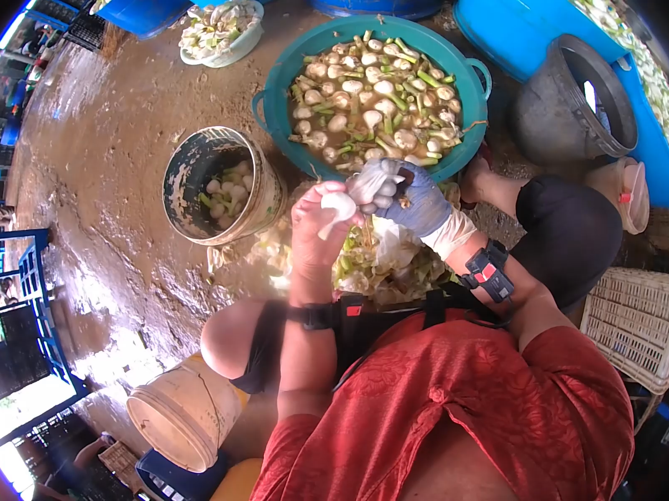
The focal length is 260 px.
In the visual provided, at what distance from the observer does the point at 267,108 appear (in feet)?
1.706

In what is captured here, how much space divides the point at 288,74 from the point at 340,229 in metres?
0.480

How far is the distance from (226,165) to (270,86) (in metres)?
0.256

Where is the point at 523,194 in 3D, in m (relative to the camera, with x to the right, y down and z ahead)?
(0.343, -0.103, 0.363)

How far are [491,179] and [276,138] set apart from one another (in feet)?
1.619

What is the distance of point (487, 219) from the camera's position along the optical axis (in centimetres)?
62.1

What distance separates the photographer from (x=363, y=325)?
0.939 meters

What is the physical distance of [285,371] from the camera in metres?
0.324

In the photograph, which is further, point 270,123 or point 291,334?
point 270,123

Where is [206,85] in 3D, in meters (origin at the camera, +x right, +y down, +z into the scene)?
(-0.459, -0.602, 0.699)

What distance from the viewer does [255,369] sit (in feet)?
1.095

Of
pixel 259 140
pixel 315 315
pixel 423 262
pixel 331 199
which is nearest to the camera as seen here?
pixel 331 199

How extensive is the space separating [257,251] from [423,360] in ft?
1.880

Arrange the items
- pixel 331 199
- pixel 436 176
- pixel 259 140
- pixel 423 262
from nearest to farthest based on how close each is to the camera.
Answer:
pixel 331 199, pixel 436 176, pixel 423 262, pixel 259 140

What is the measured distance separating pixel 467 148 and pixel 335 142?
1.008ft

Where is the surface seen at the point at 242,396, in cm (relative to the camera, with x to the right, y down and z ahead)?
(-28.5, 45.5, 66.9)

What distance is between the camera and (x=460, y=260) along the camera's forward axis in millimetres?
318

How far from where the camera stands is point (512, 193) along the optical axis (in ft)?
1.353

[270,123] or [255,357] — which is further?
[270,123]

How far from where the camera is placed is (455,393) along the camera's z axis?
0.186 m

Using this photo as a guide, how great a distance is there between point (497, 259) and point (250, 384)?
1.311 ft

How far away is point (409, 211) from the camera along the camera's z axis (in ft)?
1.025

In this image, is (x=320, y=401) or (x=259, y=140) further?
(x=259, y=140)
